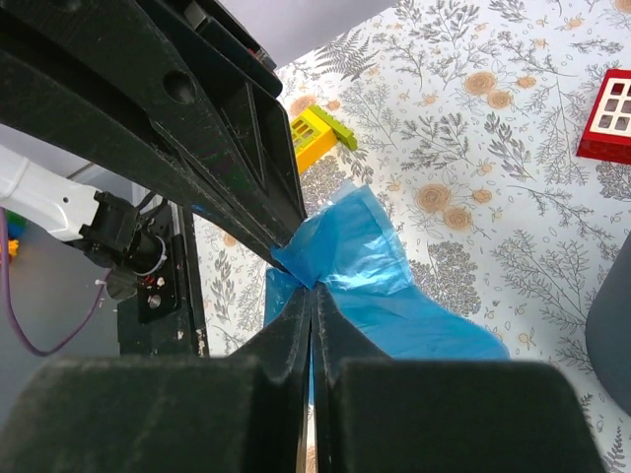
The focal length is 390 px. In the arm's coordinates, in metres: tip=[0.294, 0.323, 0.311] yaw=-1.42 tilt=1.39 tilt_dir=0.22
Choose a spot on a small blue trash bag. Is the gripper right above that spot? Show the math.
Small blue trash bag: at (347, 248)
Where the gripper would land: (418, 391)
Gap right in the image ≈ 0.014 m (measured parallel to the ground, though from here the point appears left of the landing spot)
Gap up in the image ≈ 0.016 m
Image right, in the arm's axes = (cos(yaw), sin(yaw)) = (cos(-1.42), sin(-1.42)) = (0.150, -0.989)
Image up, in the arm's axes = (-sin(yaw), cos(yaw)) = (0.989, 0.150)
Move = gap right × image right + gap up × image up = 0.014 × (0.150, -0.989) + 0.016 × (0.989, 0.150) = (0.018, -0.011) m
New position = tip + move = (0.294, 0.323) + (0.018, -0.011) = (0.312, 0.312) m
Distance to move = √(0.018² + (-0.011)²) = 0.021 m
Lined up (within 0.02 m)? 0.021 ≥ 0.02, so no
